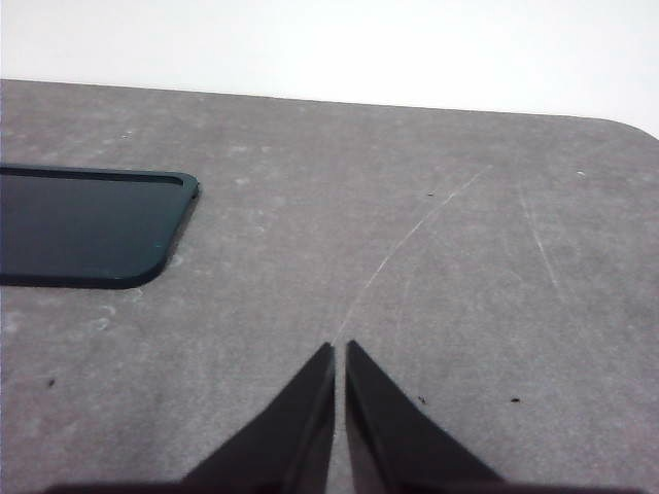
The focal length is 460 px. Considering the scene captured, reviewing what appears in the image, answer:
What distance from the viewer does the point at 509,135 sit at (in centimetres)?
63.3

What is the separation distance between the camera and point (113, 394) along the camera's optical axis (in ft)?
0.792

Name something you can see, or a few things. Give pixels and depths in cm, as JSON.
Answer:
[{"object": "black tray", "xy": [83, 222], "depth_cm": 36.4}]

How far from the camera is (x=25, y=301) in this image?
0.962 feet

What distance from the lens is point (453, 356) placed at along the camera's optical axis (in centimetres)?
28.3

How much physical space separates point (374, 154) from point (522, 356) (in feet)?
1.028

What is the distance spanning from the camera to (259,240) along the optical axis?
37.2cm

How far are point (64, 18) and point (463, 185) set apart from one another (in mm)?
568

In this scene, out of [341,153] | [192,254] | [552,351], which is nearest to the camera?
[552,351]

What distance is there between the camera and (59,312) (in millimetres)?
287

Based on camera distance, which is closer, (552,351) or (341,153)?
(552,351)

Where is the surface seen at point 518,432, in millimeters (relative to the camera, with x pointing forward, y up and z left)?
(242, -97, -93)

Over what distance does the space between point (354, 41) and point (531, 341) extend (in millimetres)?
498

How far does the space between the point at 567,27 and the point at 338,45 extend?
1.038 feet

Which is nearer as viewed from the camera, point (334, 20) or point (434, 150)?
point (434, 150)

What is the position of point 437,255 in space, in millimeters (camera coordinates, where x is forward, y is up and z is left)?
(374, -8, -80)

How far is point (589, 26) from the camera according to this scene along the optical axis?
0.640 metres

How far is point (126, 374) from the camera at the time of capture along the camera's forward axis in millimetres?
253
